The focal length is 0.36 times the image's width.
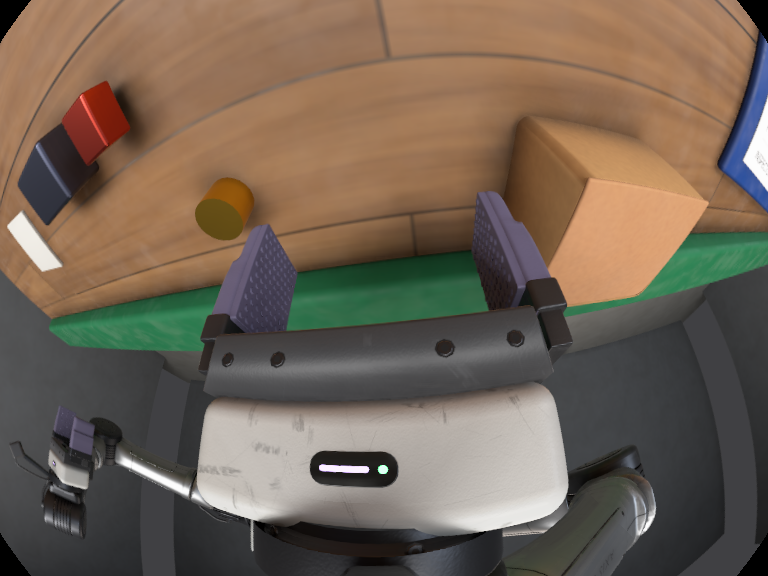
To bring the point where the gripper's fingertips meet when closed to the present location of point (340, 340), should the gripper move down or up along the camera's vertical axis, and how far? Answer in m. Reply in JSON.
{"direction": "down", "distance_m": 0.038}

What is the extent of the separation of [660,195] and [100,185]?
0.459 m

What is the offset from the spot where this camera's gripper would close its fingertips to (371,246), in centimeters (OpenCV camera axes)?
(-0.8, -1.4, 13.0)

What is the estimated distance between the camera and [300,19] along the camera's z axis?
0.329 ft

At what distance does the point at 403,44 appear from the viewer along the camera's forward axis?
119mm

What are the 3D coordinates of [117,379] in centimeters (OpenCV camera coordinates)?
(-309.6, 106.3, 198.4)

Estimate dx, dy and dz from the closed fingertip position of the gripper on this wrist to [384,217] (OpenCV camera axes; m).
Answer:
(0.005, -0.036, 0.102)

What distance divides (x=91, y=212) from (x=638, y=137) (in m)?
0.573

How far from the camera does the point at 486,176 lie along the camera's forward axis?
0.646ft

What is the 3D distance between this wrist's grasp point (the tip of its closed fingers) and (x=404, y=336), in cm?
7.3

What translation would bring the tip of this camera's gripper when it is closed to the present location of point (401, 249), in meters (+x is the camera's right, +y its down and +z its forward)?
(0.021, -0.012, 0.134)

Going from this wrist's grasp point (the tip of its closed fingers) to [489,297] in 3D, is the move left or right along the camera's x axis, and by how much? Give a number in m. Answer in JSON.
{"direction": "right", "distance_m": 0.049}

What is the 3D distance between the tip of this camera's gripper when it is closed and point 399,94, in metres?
0.102

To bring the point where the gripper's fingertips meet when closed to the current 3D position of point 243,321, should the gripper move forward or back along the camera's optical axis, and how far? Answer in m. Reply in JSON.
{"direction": "back", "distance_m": 0.036}

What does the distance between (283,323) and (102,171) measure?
263mm

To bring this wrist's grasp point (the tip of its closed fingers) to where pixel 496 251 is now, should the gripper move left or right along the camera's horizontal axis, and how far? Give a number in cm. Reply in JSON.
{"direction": "right", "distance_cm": 4.5}

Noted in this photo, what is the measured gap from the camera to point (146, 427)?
2.211 metres

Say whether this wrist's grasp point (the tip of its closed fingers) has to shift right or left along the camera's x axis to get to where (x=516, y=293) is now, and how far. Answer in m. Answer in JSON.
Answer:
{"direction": "right", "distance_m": 0.046}

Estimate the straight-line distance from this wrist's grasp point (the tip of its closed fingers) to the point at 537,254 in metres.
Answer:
0.074

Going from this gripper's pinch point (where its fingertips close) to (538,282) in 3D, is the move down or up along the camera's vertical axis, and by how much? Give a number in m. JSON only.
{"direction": "down", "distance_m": 0.023}
